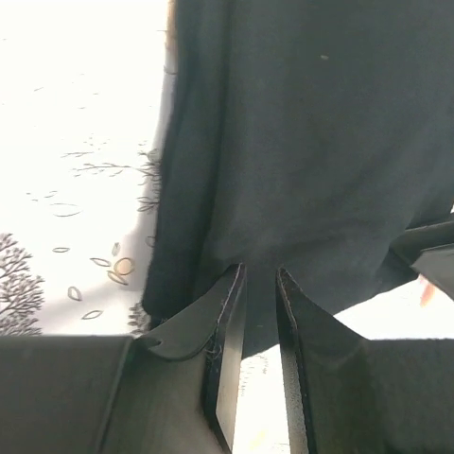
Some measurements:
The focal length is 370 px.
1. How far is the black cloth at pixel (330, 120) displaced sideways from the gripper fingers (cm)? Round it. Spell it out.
Right three centimetres
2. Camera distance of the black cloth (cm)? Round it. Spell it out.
Seventeen centimetres
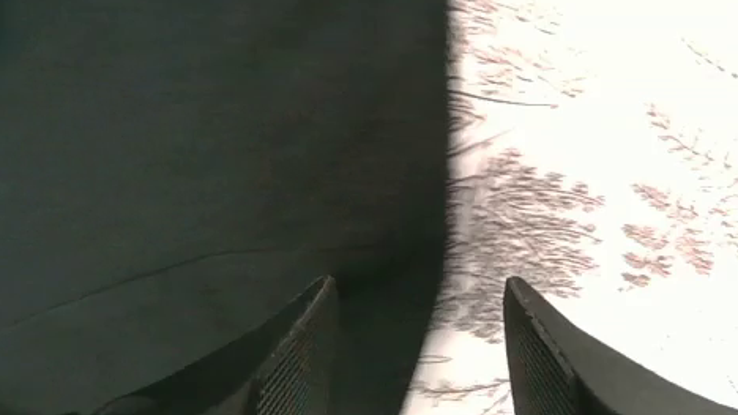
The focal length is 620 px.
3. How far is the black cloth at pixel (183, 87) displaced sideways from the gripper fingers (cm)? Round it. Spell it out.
Left six centimetres
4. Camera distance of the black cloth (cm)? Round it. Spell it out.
Fourteen centimetres
